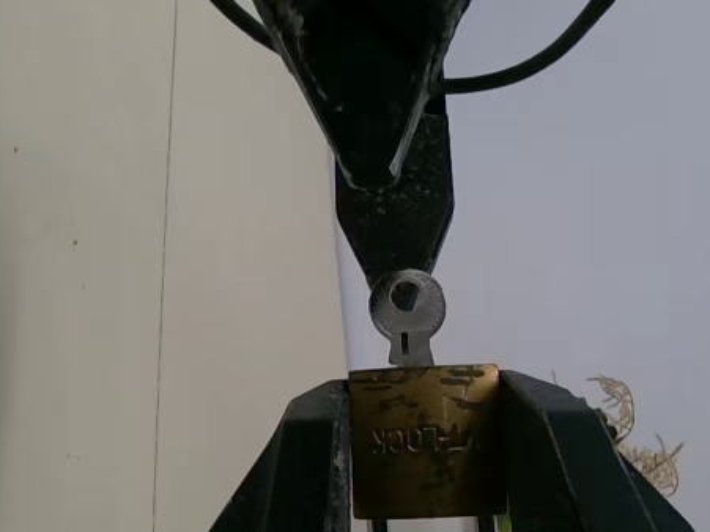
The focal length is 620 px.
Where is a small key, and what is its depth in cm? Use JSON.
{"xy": [406, 299], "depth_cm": 11.0}
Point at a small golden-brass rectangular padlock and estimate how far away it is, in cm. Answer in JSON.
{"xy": [424, 427], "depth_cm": 9.7}
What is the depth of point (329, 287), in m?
0.65
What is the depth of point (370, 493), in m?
0.10
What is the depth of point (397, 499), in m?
0.10
